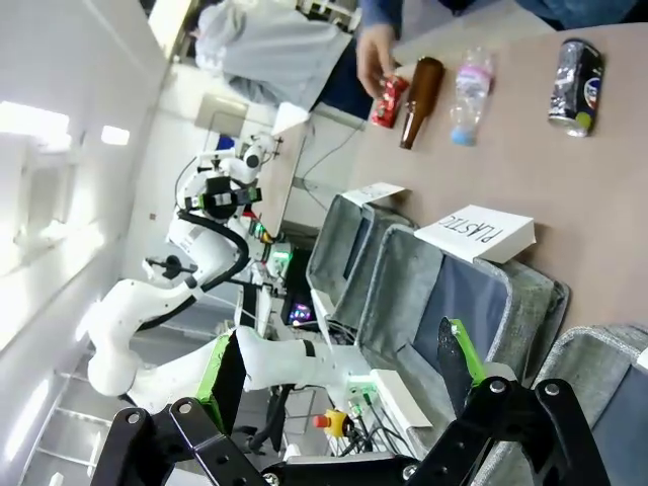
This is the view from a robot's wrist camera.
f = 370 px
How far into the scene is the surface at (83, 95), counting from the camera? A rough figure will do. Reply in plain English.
Looks like 2.7 m.
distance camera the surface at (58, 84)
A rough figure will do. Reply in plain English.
2.1 m, roughly.
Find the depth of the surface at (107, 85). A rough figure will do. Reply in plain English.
Around 3.2 m.
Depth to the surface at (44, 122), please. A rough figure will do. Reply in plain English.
The camera is 2.1 m from the surface at (44, 122).
